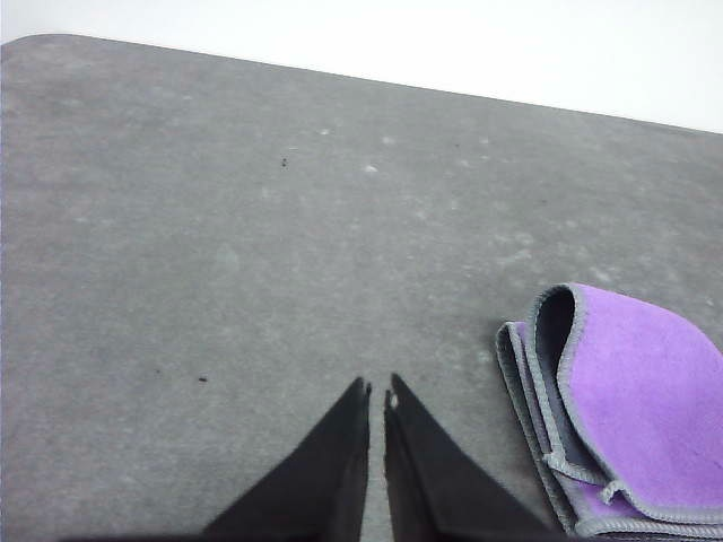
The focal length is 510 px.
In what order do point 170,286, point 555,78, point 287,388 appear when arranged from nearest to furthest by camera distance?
point 287,388 < point 170,286 < point 555,78

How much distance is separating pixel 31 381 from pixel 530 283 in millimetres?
301

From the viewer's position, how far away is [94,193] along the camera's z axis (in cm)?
36.8

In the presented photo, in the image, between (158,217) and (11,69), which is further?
(11,69)

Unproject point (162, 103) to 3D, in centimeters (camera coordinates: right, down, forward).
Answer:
(-21.5, -16.8, 51.9)

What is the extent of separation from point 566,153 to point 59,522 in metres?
0.57

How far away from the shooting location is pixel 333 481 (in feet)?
0.26

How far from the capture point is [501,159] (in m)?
0.54

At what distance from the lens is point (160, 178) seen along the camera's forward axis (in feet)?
1.31

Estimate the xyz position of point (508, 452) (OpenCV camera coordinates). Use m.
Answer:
(0.064, 0.087, 0.247)

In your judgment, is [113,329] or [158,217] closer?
[113,329]

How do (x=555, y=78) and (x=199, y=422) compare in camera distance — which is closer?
(x=199, y=422)

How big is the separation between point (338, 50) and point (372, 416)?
646 mm

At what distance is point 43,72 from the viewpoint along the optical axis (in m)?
0.53

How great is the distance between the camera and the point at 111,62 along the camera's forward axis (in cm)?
58.9

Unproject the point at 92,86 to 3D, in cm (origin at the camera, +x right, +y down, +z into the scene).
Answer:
(-28.8, -18.7, 52.3)

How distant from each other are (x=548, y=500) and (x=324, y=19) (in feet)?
2.00

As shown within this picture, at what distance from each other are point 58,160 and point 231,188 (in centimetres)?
13.1

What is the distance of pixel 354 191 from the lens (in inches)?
17.18

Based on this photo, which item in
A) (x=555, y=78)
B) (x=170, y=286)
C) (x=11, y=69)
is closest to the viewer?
(x=170, y=286)

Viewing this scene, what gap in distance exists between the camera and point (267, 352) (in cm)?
27.4

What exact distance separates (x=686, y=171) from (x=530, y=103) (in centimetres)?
22.3

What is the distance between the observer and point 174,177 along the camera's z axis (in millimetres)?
404
